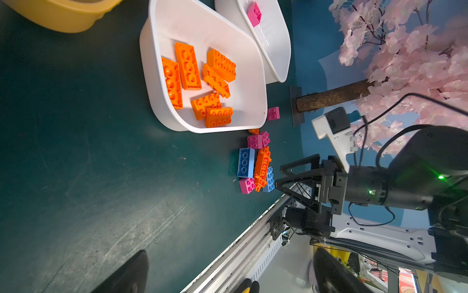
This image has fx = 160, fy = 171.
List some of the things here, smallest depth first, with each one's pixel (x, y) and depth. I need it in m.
- yellow plastic bowl: [64, 16]; 0.140 m
- orange toy brick: [170, 68]; 0.241 m
- white plastic bin: [192, 22]; 0.250 m
- orange toy brick: [190, 79]; 0.273 m
- orange toy brick: [200, 106]; 0.283 m
- orange toy brick: [214, 80]; 0.291 m
- orange toy brick: [217, 117]; 0.302 m
- orange toy brick: [224, 67]; 0.315 m
- blue toy brick: [246, 165]; 0.375 m
- pink toy brick: [247, 185]; 0.384 m
- pink toy brick: [254, 14]; 0.393 m
- pink toy brick: [255, 141]; 0.398 m
- orange toy brick: [263, 159]; 0.434 m
- pink toy brick: [266, 140]; 0.448 m
- blue toy brick: [270, 186]; 0.456 m
- white plastic bin: [271, 35]; 0.460 m
- pink toy brick: [273, 113]; 0.480 m

